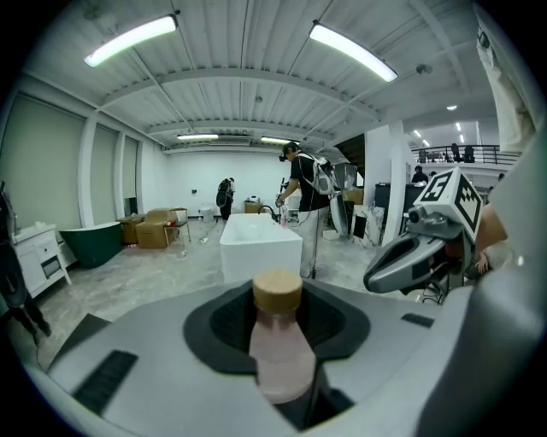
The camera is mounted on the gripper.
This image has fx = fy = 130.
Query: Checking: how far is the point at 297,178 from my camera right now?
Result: Around 116.9 cm.
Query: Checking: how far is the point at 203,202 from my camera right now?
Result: Around 417.4 cm.
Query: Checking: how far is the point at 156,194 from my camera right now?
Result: Around 312.0 cm.
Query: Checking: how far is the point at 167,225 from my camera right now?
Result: Around 188.1 cm.
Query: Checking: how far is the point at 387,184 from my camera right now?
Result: Around 214.9 cm.
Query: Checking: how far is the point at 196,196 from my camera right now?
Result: Around 407.4 cm.
